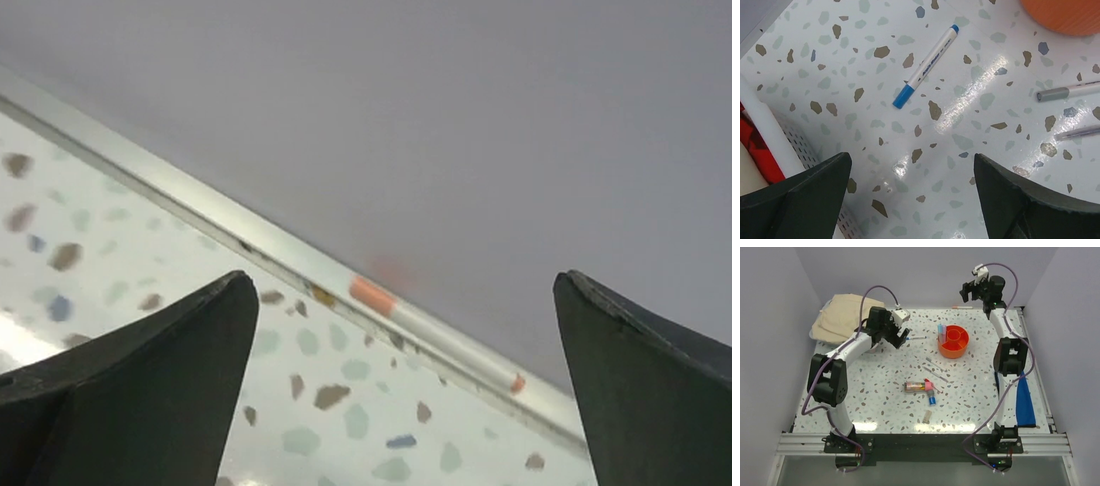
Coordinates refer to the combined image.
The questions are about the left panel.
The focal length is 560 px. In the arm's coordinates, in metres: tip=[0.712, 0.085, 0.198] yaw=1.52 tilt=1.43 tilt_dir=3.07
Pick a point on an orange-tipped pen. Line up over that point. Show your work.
Orange-tipped pen: pixel (440, 343)
Spot straight below the gripper: (358, 424)
Gap right in the picture ≈ 0.048 m
Gap up in the picture ≈ 0.051 m
Picture right, in the arm's axes = (cos(yaw), sin(yaw)) = (cos(1.52), sin(1.52)) = (0.051, 0.999)
Picture up, in the arm's axes = (-sin(yaw), cos(yaw)) = (-0.999, 0.051)
Move = gap right × picture right + gap up × picture up = 0.048 × (0.051, 0.999) + 0.051 × (-0.999, 0.051) = (-0.049, 0.051) m
New position = tip + move = (0.712, 0.085) + (-0.049, 0.051) = (0.663, 0.136) m
Length of the move = √((-0.049)² + 0.051²) = 0.071 m
Lined up before moving (within 0.02 m)? 0.071 ≥ 0.02, so no
